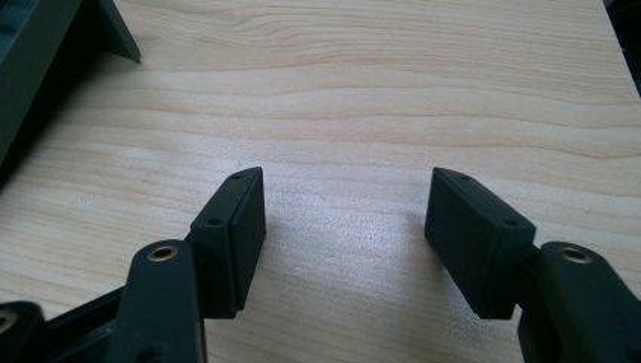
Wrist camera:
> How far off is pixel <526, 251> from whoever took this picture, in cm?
6.6 cm.
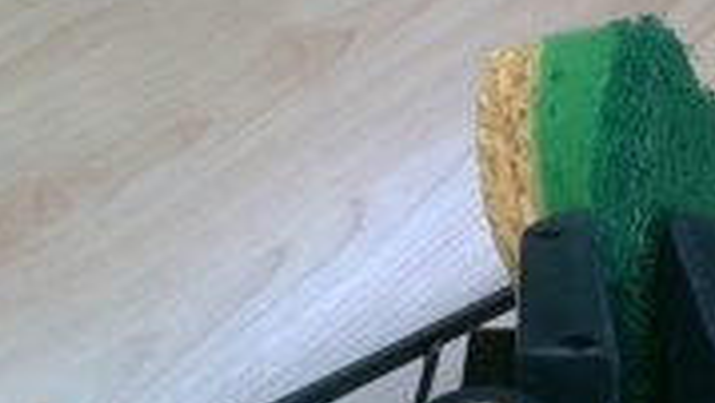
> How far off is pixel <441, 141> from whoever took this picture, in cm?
32.7 cm.
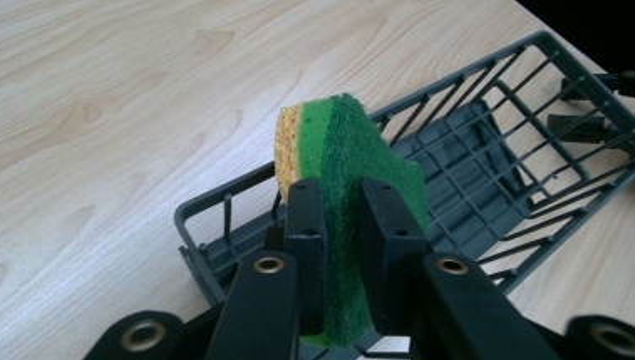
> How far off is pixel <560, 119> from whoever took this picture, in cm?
31.4 cm.
